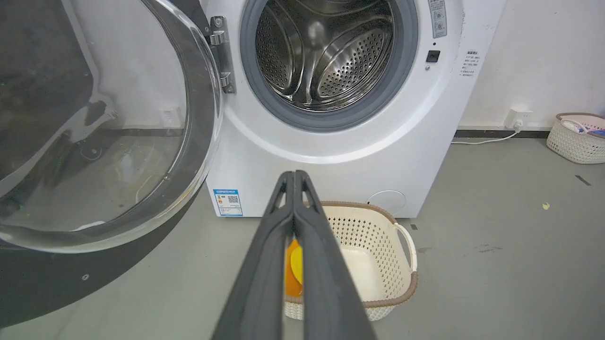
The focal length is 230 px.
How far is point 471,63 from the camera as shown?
428 mm

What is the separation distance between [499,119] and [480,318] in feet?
3.261

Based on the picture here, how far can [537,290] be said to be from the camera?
537 mm

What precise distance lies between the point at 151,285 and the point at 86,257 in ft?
1.181

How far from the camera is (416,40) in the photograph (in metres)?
0.425

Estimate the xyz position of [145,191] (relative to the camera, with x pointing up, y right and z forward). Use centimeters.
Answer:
(-3.5, -20.0, 29.9)

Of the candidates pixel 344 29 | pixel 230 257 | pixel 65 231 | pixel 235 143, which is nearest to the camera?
pixel 65 231

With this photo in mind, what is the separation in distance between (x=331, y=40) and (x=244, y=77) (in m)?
0.430

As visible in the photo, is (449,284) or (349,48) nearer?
(449,284)

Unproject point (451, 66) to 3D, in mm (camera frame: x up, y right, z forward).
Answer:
(192, 299, 441)

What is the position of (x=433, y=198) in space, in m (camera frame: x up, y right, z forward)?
(-0.120, 0.474, 0.806)

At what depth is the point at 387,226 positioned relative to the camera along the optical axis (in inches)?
21.42

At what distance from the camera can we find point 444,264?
60.6cm

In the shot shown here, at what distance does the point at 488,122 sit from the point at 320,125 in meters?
1.046

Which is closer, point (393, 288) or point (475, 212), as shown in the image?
point (393, 288)

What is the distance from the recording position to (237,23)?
418 mm

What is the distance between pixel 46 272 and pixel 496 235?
986 mm

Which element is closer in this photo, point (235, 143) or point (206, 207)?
point (235, 143)

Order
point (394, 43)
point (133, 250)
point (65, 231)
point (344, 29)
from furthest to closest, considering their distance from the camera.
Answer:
point (344, 29) > point (394, 43) > point (133, 250) > point (65, 231)

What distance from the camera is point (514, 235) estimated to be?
0.670 m

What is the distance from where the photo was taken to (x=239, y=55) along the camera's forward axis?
44.9cm

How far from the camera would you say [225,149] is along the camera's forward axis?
55.4cm

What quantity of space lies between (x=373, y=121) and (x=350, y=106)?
0.061 metres
